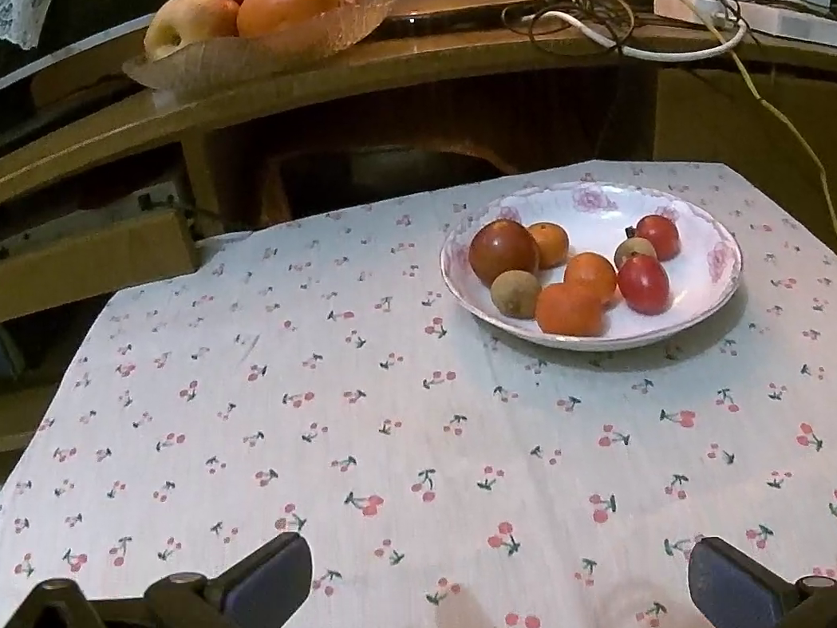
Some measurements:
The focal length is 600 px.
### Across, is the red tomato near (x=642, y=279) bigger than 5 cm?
no

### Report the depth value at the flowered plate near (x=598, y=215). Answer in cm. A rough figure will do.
Approximately 40 cm.

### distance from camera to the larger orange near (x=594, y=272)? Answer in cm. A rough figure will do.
It's 32 cm away.

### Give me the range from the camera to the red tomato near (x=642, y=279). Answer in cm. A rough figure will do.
Roughly 32 cm from the viewpoint.

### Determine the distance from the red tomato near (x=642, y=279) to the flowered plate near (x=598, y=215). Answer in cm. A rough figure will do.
It's about 10 cm.

